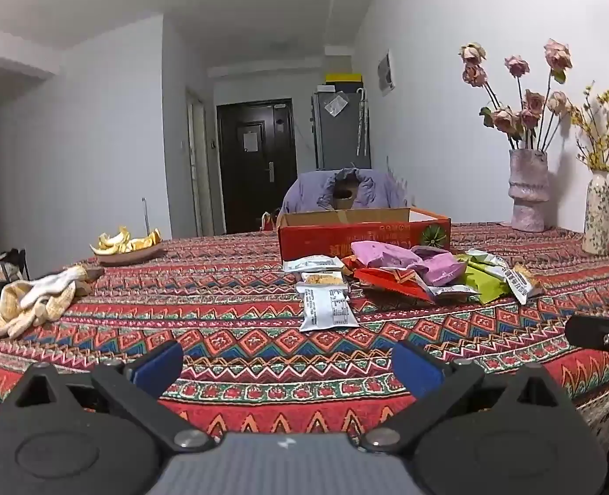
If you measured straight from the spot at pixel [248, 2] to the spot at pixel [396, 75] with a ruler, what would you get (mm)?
About 1670 millimeters

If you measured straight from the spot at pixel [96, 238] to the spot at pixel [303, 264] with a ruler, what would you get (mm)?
About 3190 millimeters

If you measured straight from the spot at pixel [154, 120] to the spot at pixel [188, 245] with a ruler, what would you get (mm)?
About 2433 millimeters

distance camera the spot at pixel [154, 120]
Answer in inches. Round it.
About 105 inches

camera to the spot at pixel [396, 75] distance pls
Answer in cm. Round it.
About 214 centimeters

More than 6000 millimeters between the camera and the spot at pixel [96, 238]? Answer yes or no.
No

